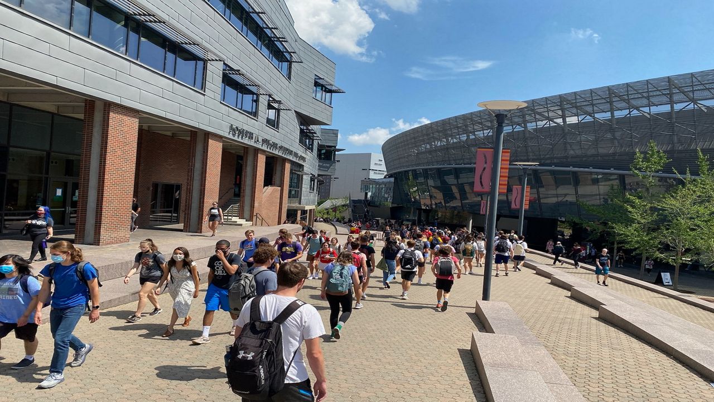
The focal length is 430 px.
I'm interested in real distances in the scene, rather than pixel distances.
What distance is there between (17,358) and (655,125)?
4318cm

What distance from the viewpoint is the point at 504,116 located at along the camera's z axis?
11227 mm

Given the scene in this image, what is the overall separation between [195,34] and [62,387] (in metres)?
16.7

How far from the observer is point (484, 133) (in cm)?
4828

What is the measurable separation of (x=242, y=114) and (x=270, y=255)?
772 inches

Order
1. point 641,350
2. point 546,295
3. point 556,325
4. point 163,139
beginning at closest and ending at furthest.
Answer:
point 641,350
point 556,325
point 546,295
point 163,139

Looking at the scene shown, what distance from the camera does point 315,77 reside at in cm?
3928

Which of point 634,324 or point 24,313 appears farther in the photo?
point 634,324

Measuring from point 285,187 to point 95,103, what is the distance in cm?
2057

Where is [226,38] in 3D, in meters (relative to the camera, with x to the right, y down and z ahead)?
(-6.39, -7.98, 21.02)

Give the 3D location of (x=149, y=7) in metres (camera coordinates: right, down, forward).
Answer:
(-7.32, -6.81, 15.09)

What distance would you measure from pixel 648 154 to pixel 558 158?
36.8 feet

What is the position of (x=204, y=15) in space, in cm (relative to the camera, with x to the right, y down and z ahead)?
(-669, -811, 1878)

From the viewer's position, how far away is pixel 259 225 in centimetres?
2856

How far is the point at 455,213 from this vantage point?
55.7 metres

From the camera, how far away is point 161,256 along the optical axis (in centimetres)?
734

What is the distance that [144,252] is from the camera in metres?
7.30

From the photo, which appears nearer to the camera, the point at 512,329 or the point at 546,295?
the point at 512,329

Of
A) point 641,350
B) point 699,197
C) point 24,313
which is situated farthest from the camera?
point 699,197

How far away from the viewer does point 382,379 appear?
219 inches

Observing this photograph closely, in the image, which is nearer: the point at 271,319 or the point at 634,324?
the point at 271,319

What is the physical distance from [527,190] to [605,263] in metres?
20.5

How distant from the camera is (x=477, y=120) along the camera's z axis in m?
47.2
